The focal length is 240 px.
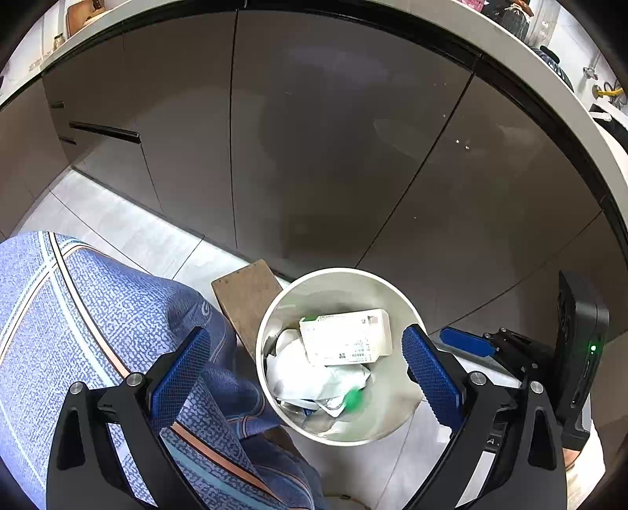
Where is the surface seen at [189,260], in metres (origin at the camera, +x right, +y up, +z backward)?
(-0.403, 0.008, -0.744)

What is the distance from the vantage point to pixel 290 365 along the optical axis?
1.008 ft

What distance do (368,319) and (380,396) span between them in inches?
4.92

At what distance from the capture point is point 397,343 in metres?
0.291

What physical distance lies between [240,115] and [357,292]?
1.129ft

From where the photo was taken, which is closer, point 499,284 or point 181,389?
point 181,389

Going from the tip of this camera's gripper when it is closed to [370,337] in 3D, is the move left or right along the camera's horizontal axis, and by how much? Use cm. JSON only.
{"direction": "right", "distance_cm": 7.6}

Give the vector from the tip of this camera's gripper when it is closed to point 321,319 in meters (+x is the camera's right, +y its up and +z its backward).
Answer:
(0.017, -0.039, -0.179)

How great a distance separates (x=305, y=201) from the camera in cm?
45.4

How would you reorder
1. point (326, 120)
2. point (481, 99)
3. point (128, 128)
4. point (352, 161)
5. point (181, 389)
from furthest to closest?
point (128, 128)
point (352, 161)
point (326, 120)
point (481, 99)
point (181, 389)

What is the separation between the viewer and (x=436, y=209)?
1.131 feet

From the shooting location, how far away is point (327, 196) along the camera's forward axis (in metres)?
0.423

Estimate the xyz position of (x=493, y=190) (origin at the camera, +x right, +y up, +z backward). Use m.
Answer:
(0.273, 0.108, -0.267)

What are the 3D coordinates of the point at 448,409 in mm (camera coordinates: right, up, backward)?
(48, -50, -62)

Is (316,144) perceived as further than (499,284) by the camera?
No

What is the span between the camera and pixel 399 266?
486 mm

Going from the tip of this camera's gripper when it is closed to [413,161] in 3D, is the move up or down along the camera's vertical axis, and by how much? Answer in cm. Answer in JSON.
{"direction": "up", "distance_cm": 18.0}

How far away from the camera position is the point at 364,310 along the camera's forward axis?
12.34 inches

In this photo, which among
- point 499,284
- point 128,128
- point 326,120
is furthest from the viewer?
point 128,128

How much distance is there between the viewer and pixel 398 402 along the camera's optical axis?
0.806 ft

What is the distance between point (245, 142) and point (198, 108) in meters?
0.127

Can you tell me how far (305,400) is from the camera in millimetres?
286

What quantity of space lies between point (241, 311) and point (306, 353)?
0.190 m

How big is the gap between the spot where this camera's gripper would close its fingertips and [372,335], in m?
0.177

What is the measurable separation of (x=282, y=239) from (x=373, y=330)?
364 millimetres

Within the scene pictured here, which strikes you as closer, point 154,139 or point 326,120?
point 326,120

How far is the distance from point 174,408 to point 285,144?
1.282ft
